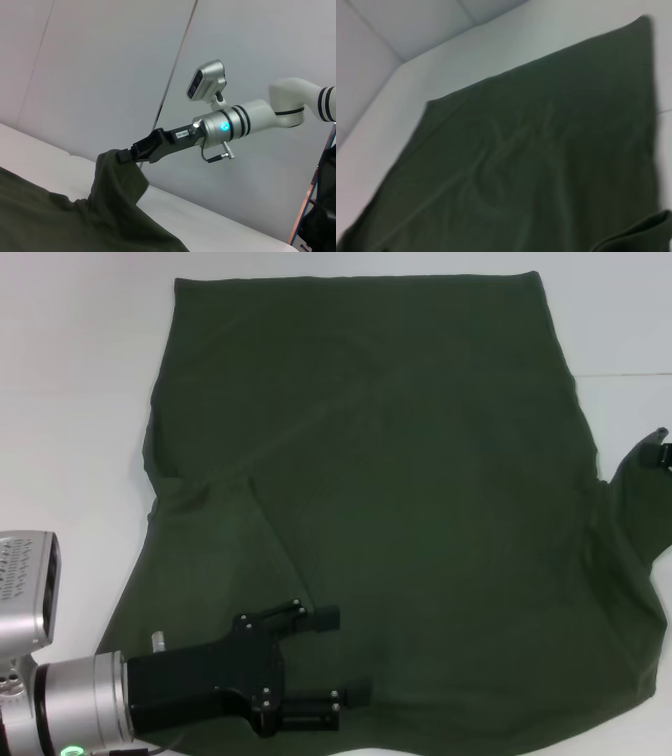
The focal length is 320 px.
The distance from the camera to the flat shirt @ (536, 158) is 0.43 m.
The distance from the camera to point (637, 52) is 0.46 m.
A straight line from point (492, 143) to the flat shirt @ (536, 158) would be 0.11 m long.
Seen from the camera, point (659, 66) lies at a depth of 0.42 m.
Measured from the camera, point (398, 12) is 1.06 m away.
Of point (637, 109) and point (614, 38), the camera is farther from point (614, 38).
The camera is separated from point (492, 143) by 0.51 m.
